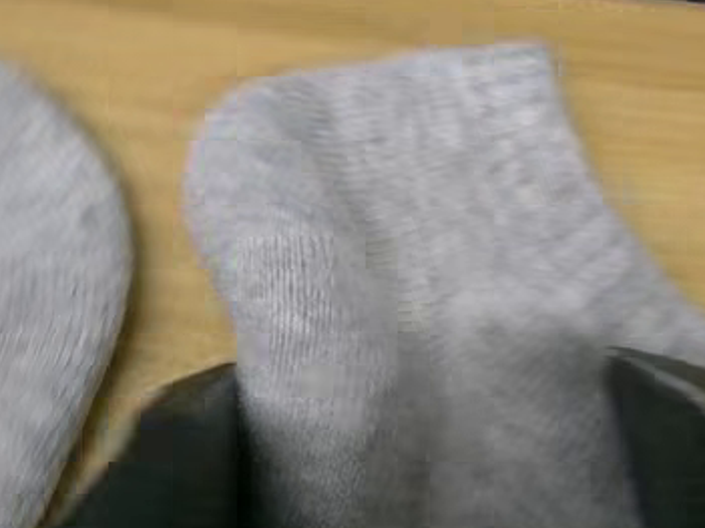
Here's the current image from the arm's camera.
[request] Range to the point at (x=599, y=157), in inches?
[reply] 5.1 inches
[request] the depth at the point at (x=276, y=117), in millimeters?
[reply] 125 millimeters
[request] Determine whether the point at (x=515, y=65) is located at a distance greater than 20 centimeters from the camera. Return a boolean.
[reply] False
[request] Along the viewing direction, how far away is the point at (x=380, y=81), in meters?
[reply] 0.134 meters
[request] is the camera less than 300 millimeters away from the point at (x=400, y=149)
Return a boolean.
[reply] True
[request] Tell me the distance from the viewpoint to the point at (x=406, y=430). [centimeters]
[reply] 9.5 centimeters
